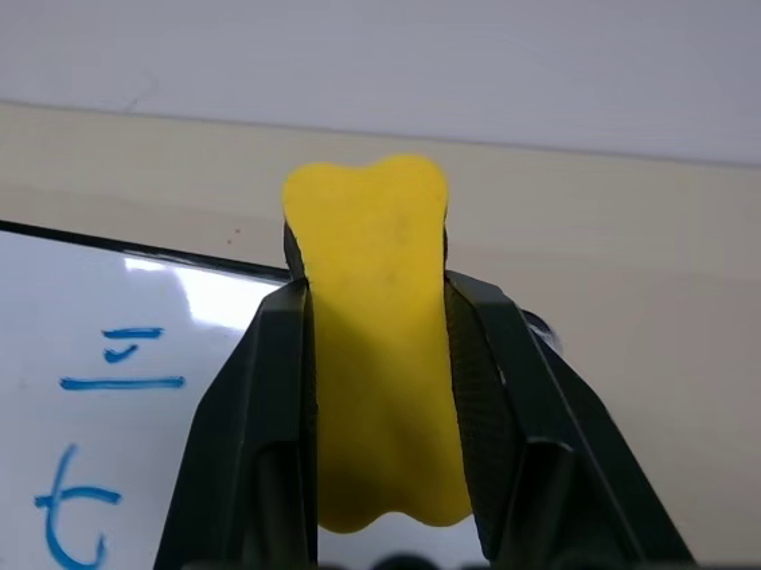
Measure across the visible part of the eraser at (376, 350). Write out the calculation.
Actual size ~ 6.0 cm
Opposite edges: (363, 167), (388, 510)
Size in pixels = sqrt((388 - 363)**2 + (510 - 167)**2) = 344 px
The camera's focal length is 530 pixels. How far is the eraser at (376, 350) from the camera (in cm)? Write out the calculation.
Depth = focal length * actual size / size in pixels = 530 * 6.0 / 344 = 9.2 cm
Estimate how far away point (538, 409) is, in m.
0.064
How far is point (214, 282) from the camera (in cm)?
19.4
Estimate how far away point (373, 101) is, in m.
0.477
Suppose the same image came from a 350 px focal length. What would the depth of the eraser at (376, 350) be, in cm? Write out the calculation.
Depth = focal length * actual size / size in pixels = 350 * 6.0 / 344 = 6.1 cm
